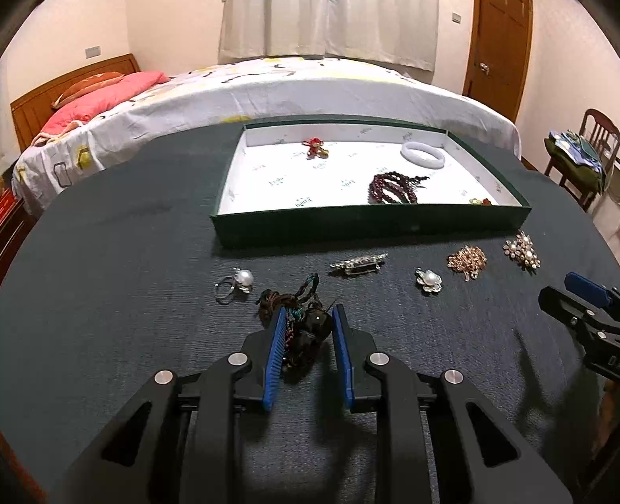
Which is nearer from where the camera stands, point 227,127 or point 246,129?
point 246,129

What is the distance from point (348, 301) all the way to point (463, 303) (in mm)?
89

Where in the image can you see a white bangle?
(423, 154)

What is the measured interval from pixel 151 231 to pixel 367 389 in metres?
0.230

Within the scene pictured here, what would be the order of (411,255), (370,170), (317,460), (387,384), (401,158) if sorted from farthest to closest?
(401,158) > (370,170) > (411,255) > (317,460) > (387,384)

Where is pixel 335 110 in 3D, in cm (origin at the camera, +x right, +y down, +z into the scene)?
(5.8, -32.6, 49.5)

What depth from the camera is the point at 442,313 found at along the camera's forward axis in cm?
15.0

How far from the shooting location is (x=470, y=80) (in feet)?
4.661

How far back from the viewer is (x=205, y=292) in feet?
0.528

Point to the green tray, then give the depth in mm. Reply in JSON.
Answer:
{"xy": [369, 224], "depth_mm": 184}

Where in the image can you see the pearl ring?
(236, 284)

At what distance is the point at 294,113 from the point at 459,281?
0.499 meters

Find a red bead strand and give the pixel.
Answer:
(389,188)

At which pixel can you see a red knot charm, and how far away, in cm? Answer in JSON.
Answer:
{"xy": [316, 148], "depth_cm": 29.3}

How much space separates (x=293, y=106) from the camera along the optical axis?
491mm

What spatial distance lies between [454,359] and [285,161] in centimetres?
27.3

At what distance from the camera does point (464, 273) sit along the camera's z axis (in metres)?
0.173

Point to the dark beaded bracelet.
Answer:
(306, 334)

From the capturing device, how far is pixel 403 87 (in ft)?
1.512

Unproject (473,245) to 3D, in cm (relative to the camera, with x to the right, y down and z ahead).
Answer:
(15.5, -0.6, 19.5)

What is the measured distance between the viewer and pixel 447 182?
0.878 feet

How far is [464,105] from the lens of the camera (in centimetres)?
46.7

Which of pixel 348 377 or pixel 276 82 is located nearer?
pixel 348 377
